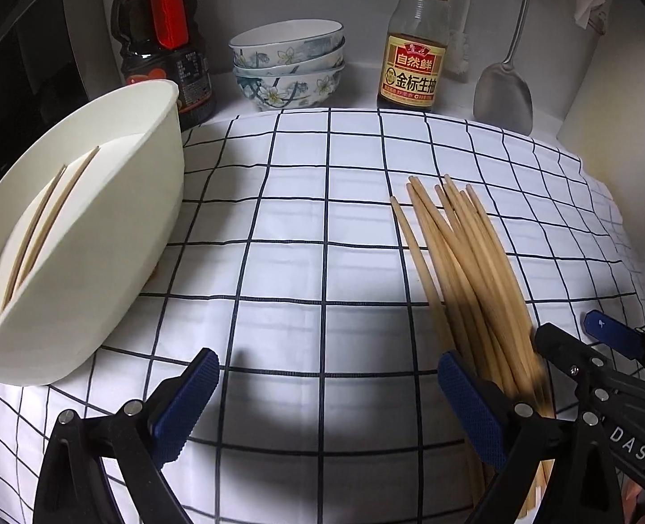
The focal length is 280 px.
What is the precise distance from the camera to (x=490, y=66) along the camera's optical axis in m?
0.22

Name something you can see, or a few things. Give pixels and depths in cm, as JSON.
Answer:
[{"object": "checked cloth", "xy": [329, 244], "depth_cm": 16.7}, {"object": "white holder", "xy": [105, 253], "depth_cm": 9.6}, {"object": "chopsticks", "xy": [468, 266], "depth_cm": 15.6}]

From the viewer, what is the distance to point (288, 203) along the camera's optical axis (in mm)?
186

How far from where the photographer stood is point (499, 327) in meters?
0.13

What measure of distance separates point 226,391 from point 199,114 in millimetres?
287

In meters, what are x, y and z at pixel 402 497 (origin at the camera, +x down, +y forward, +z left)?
(0.108, 0.088, -0.036)

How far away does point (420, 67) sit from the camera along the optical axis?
0.693 feet

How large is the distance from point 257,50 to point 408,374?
0.872ft

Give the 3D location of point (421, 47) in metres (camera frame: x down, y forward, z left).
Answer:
(-0.209, 0.193, -0.093)

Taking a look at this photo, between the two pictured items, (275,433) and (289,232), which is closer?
(275,433)

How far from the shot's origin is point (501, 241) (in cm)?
17.4

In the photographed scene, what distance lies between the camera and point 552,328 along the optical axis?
107 mm

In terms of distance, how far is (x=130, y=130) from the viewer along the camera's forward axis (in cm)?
21.4

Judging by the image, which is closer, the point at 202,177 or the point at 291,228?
the point at 291,228

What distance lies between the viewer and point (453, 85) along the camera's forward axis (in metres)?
0.29

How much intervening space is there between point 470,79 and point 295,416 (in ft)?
1.41

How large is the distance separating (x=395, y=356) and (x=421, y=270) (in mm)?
55

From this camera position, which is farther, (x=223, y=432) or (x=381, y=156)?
(x=381, y=156)
